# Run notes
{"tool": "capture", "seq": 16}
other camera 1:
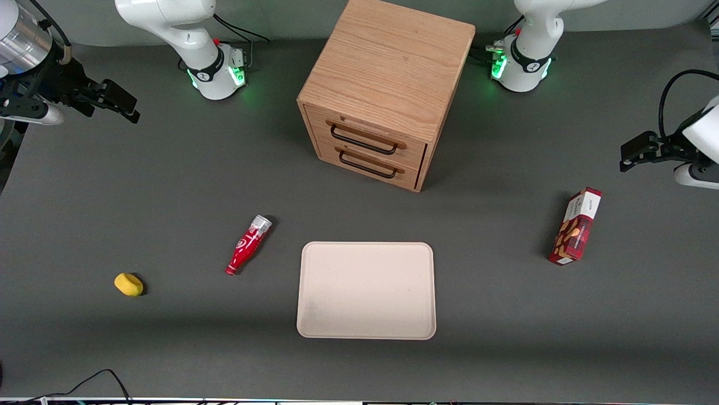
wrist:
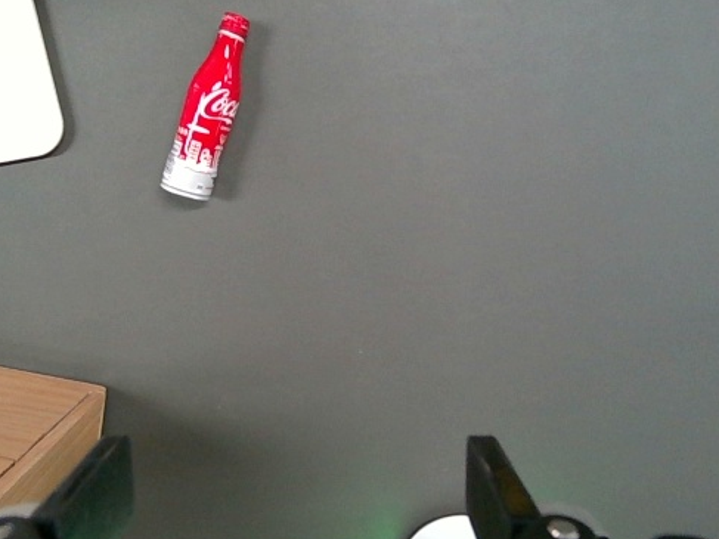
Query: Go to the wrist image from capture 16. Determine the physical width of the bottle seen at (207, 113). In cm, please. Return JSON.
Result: {"answer_cm": 5.2}
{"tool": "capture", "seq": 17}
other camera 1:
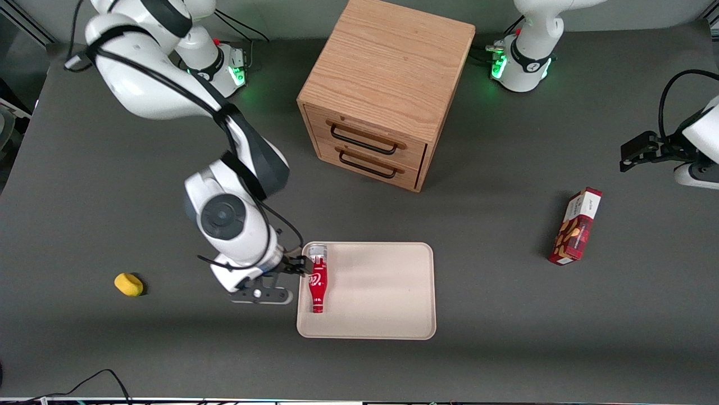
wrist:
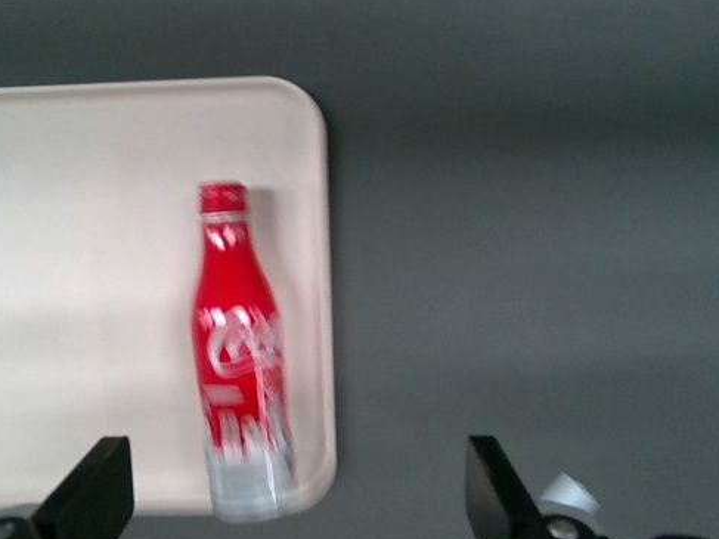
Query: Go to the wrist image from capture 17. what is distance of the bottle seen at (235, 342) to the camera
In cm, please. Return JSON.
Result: {"answer_cm": 32.4}
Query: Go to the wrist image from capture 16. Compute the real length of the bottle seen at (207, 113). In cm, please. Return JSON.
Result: {"answer_cm": 18.8}
